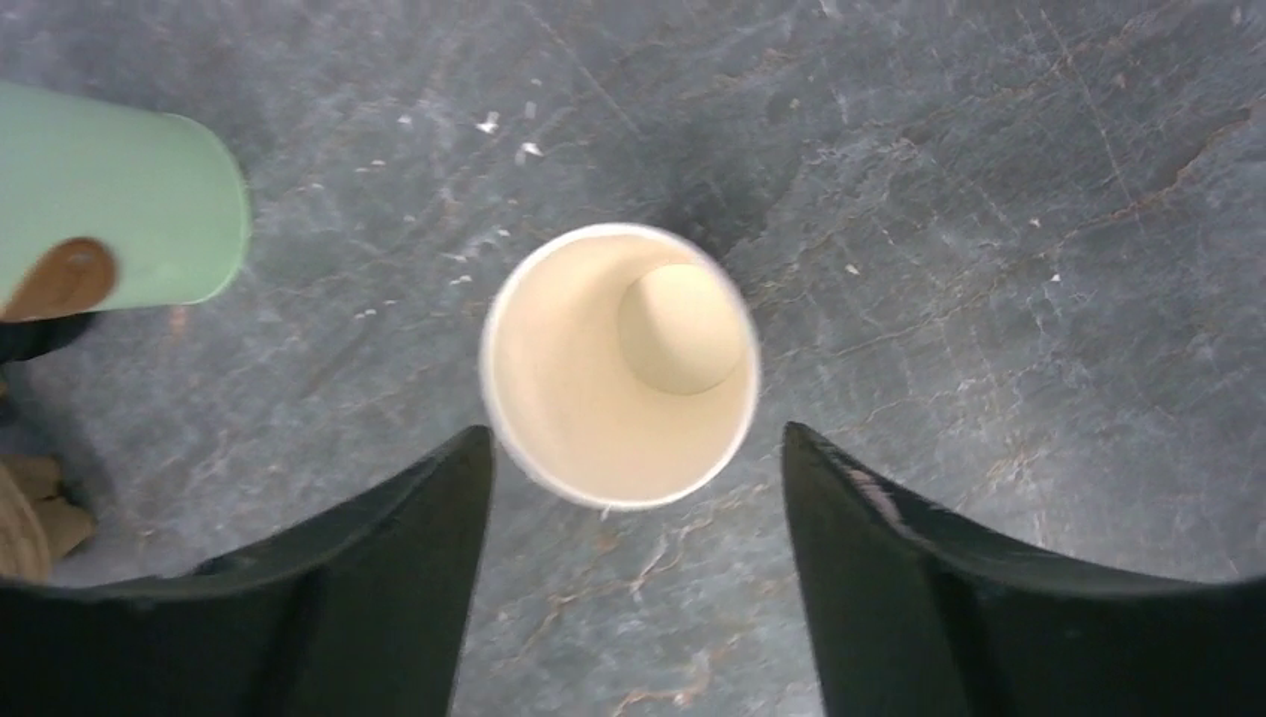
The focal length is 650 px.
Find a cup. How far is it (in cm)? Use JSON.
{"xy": [124, 208], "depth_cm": 29.2}
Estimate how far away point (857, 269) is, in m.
0.279
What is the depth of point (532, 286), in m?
0.200
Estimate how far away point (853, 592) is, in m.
0.102
